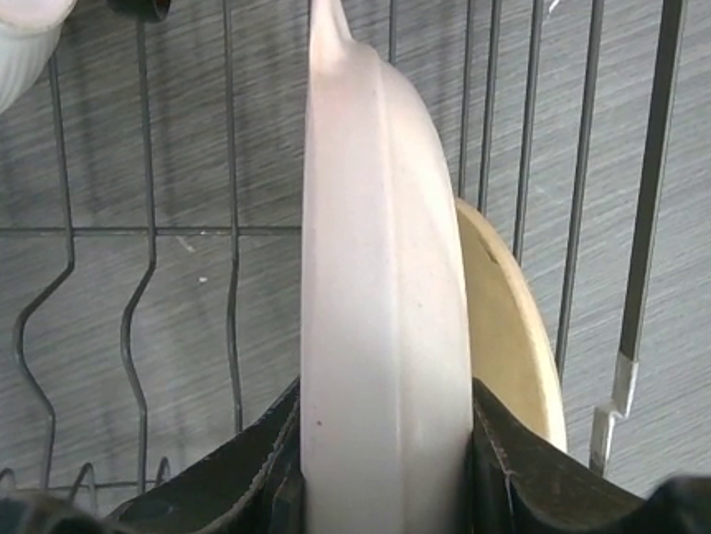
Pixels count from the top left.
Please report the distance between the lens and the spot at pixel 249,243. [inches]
Around 11.1 in.

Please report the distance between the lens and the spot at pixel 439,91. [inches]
Around 11.0 in.

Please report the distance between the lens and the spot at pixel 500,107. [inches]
Around 11.2 in.

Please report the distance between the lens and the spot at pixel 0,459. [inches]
Around 11.4 in.

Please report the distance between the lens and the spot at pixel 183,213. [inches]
Around 10.9 in.

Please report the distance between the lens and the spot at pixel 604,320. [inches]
Around 12.4 in.

